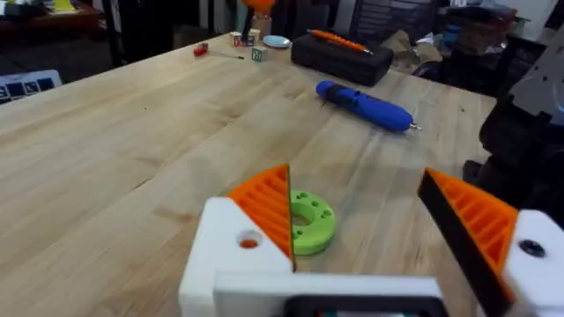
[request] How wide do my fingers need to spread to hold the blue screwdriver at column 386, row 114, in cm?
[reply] 4.3 centimetres
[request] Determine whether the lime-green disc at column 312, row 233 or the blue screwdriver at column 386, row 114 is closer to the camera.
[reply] the lime-green disc
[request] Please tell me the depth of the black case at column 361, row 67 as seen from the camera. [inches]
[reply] 29.6 inches
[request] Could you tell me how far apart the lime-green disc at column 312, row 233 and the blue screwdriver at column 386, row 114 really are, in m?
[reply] 0.330 metres
